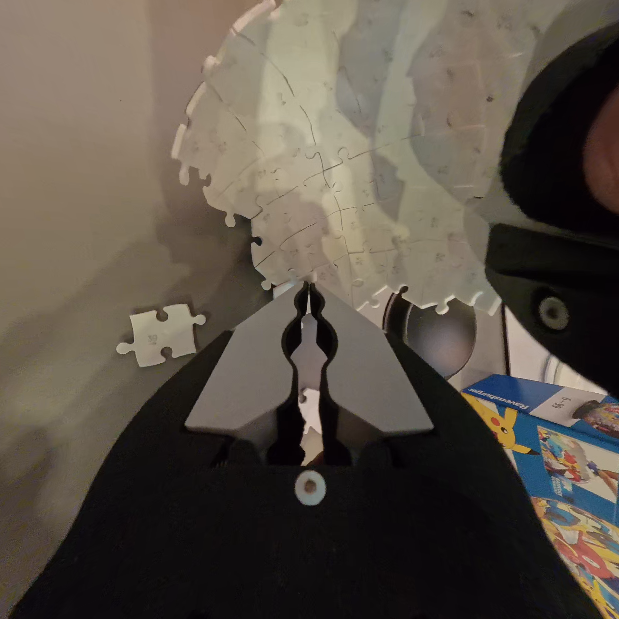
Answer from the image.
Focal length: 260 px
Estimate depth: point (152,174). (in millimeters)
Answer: 135
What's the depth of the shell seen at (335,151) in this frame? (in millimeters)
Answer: 129
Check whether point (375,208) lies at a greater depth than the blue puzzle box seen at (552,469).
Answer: No.
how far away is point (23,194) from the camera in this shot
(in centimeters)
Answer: 11.6
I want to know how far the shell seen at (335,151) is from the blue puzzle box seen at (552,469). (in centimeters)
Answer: 23.4
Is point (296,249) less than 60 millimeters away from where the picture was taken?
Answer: No.
